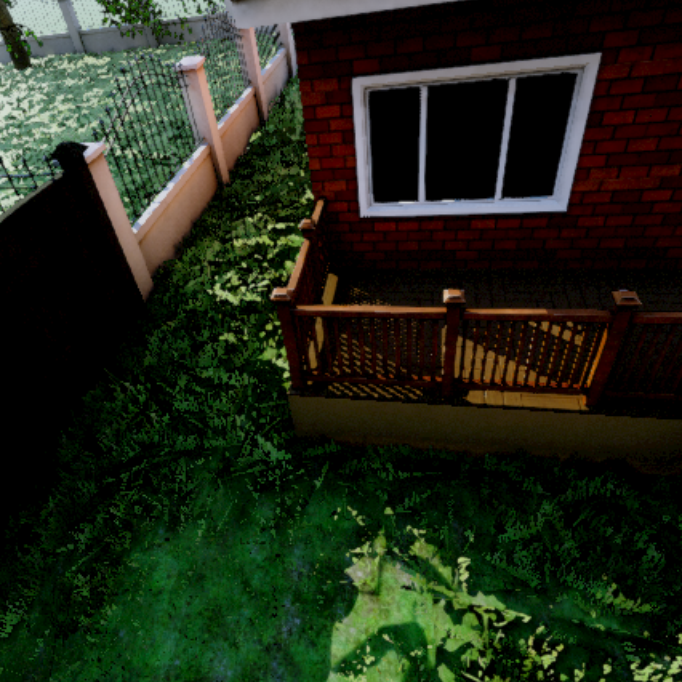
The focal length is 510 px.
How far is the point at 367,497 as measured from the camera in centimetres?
468

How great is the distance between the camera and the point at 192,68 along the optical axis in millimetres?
8198

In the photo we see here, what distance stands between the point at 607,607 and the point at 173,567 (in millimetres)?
3367

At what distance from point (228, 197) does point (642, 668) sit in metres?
8.42

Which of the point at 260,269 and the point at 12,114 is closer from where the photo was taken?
the point at 260,269

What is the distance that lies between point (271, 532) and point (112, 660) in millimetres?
1530

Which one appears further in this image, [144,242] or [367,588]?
[144,242]

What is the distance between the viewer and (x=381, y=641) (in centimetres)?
382

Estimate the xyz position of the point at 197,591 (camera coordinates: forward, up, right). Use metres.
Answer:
(4.12, -2.06, -1.19)

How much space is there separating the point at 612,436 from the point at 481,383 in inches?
45.0

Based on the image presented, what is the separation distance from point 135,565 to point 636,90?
5824 mm

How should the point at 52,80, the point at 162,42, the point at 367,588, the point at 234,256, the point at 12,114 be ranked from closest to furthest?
the point at 367,588 < the point at 234,256 < the point at 12,114 < the point at 52,80 < the point at 162,42

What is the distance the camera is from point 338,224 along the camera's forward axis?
18.8ft

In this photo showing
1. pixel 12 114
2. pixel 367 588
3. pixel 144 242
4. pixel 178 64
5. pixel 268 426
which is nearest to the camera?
pixel 367 588

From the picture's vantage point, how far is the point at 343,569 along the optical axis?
13.8 feet

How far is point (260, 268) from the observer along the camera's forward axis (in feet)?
25.0

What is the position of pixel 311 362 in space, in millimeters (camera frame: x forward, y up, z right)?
(4976, -207, -313)

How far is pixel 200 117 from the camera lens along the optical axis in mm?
8783

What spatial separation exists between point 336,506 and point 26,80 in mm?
22330

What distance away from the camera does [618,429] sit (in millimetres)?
4420

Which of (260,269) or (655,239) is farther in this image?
(260,269)

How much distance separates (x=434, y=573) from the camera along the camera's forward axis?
4194 millimetres

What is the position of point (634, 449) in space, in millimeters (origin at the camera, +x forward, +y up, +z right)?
(4550, -888, 2386)
